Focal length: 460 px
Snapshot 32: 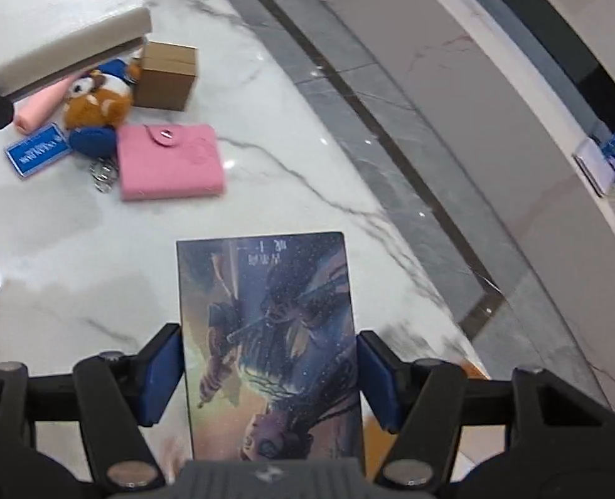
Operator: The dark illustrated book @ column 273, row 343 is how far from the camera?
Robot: Roughly 12.8 centimeters
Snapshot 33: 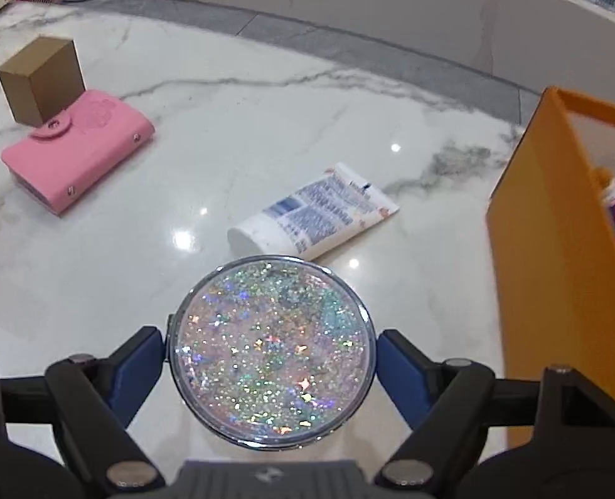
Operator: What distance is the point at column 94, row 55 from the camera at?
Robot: Roughly 40.3 centimeters
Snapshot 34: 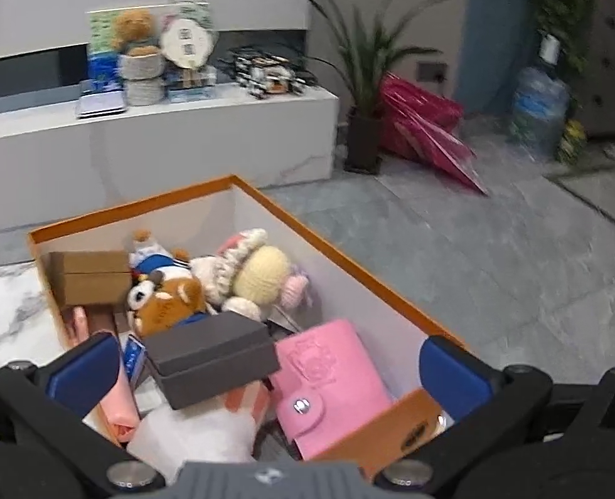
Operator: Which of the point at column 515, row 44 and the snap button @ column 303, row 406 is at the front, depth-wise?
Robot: The snap button @ column 303, row 406
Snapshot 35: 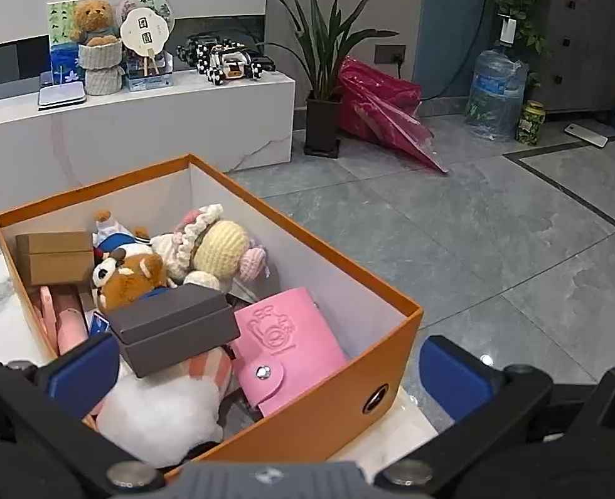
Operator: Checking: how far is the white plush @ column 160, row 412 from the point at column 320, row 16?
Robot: Roughly 147.2 centimeters
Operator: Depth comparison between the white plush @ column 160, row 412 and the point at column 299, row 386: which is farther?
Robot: The point at column 299, row 386
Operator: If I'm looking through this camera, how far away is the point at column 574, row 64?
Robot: Roughly 191.8 centimeters
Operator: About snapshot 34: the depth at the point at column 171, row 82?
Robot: Roughly 133.6 centimeters
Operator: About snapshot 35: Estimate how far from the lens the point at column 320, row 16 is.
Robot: Roughly 147.0 centimeters
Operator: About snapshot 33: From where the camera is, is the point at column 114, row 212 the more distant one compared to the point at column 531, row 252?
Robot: Yes
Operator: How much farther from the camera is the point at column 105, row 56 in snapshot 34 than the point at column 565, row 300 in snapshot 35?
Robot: 17.6 centimeters
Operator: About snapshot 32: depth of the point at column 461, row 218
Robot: Roughly 123.6 centimeters
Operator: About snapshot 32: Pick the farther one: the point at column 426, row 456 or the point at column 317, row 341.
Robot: The point at column 317, row 341
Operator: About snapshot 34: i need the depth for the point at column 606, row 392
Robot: Roughly 7.5 centimeters
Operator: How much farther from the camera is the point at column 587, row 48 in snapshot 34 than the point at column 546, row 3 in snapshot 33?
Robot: 69.8 centimeters
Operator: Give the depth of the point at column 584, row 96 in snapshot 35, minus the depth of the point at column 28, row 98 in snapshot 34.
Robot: 76.5 centimeters
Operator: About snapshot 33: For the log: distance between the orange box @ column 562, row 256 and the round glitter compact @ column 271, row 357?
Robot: Roughly 15.9 centimeters
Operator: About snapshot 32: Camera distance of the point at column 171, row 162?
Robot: Roughly 42.4 centimeters
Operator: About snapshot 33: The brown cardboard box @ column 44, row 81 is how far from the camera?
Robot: Roughly 30.8 centimeters
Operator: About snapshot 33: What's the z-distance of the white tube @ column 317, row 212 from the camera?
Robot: Roughly 28.4 centimeters
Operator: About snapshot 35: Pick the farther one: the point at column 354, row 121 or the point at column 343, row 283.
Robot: The point at column 354, row 121
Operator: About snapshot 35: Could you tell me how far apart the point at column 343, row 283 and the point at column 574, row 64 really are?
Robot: Roughly 220.1 centimeters
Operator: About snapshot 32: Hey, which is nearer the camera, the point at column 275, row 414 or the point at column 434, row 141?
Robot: The point at column 275, row 414
